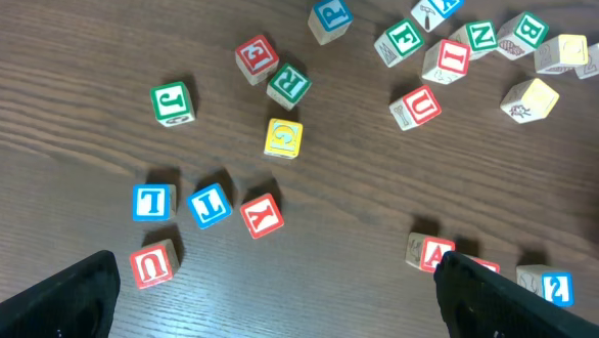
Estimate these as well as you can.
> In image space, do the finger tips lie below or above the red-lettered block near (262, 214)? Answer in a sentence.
In the photo, the finger tips are below the red-lettered block near (262, 214).
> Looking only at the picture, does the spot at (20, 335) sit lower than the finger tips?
Yes.
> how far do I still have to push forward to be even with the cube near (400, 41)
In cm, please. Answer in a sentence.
Along the gripper's pointing direction, the cube near (400, 41) lies ahead of the fingertips by 25.5 centimetres.
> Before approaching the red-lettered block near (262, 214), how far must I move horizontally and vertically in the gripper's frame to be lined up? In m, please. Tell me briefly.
It's 0.010 metres to the left and 0.101 metres down.
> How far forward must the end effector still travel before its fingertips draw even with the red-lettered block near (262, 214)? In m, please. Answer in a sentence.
Measured along the approach axis, the fingertips are short of the red-lettered block near (262, 214) by 0.163 metres.
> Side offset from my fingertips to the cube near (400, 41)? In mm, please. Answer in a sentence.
Compared with the fingertips, the cube near (400, 41) sits off to the side by 118 millimetres to the right.
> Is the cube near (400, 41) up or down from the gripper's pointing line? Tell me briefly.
You'd move up.
